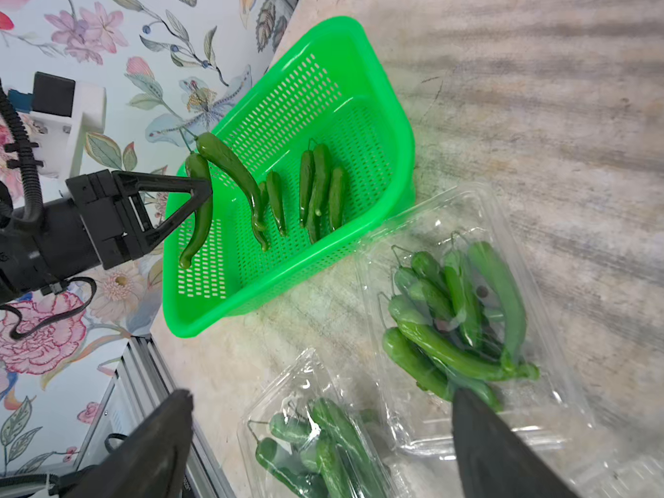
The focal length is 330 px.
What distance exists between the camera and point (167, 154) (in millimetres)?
597

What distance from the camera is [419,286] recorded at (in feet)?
0.92

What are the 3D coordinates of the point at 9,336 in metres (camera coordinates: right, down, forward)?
(-0.538, 0.135, 0.533)

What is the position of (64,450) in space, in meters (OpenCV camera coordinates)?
(-0.537, 0.374, 0.660)

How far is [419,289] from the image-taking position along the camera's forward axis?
0.913ft

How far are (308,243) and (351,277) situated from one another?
8.2 cm

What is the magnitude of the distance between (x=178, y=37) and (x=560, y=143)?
1.957ft

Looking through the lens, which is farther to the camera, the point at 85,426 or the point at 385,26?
the point at 85,426

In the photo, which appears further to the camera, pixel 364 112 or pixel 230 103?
pixel 230 103

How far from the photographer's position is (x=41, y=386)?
59.3 cm

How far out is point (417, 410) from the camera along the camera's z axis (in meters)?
0.31

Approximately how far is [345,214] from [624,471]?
0.996 feet

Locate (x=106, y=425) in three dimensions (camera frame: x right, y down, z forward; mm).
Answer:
(-441, 318, 643)

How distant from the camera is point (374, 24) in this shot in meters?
0.46

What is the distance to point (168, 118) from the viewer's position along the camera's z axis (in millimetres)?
578

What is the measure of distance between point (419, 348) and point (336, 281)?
14.5 cm

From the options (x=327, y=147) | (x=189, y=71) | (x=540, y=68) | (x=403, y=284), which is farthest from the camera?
(x=189, y=71)

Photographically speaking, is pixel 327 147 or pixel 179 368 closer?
pixel 327 147

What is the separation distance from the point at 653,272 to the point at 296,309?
1.095ft

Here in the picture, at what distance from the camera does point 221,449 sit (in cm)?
44.4

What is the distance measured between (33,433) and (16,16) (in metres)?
0.66

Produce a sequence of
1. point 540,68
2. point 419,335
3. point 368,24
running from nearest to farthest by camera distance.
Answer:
point 419,335
point 540,68
point 368,24

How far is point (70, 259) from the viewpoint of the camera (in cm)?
22.4
